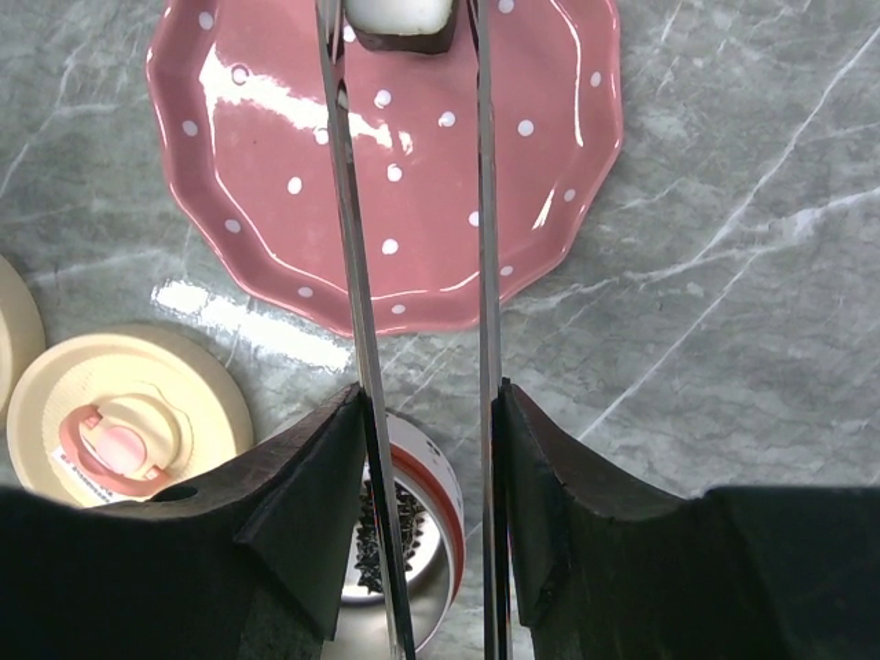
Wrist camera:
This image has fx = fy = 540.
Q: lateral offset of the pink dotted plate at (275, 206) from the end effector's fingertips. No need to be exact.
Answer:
Left 7 centimetres
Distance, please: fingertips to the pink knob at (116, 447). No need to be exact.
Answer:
Approx. 20 centimetres
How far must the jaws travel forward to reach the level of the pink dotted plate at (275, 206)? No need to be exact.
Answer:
Approx. 12 centimetres
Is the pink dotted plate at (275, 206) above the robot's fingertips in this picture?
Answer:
Yes
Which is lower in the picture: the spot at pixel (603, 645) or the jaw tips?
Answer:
The spot at pixel (603, 645)
